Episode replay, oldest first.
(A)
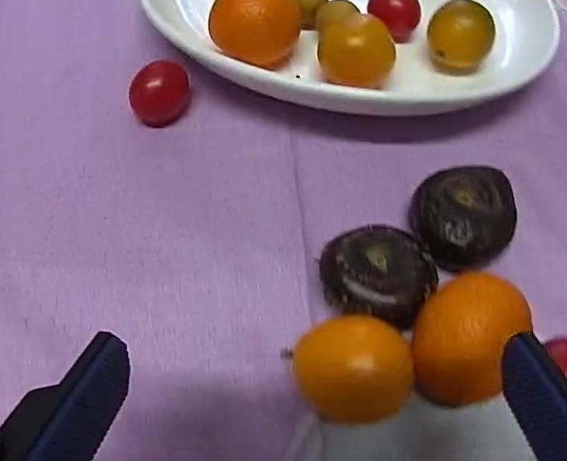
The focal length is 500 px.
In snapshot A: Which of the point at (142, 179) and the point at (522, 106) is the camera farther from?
the point at (522, 106)
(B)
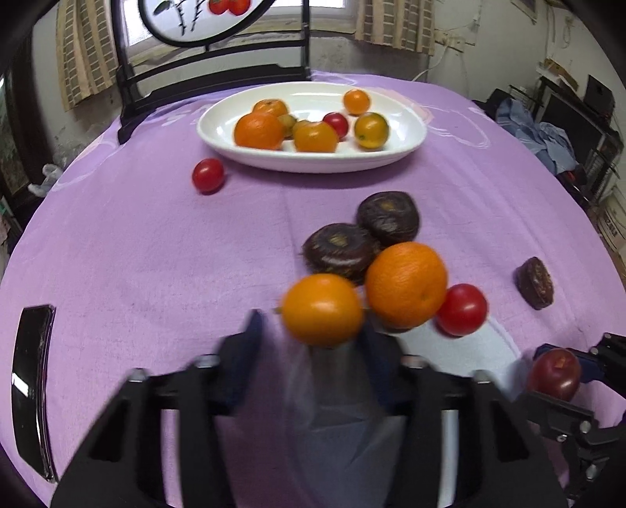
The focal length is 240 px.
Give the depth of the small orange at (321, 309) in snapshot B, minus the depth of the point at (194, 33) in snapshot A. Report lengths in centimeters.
-15.7 cm
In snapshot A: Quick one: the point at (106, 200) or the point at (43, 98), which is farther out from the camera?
the point at (43, 98)
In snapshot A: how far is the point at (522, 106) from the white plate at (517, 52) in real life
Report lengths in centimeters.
roughly 3.7 cm
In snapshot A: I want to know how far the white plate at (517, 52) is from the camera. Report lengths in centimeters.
roughly 25.6 cm
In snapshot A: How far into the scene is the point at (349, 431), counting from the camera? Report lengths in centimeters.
roughly 15.8 cm
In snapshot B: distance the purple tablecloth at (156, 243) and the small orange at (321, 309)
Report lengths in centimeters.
roughly 13.6 cm
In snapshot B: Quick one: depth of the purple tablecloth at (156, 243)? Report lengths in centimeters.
roughly 15.4 cm
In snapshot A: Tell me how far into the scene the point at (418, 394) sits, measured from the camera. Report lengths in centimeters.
roughly 16.5 cm
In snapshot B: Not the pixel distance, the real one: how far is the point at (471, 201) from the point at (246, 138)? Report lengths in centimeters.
roughly 21.4 cm
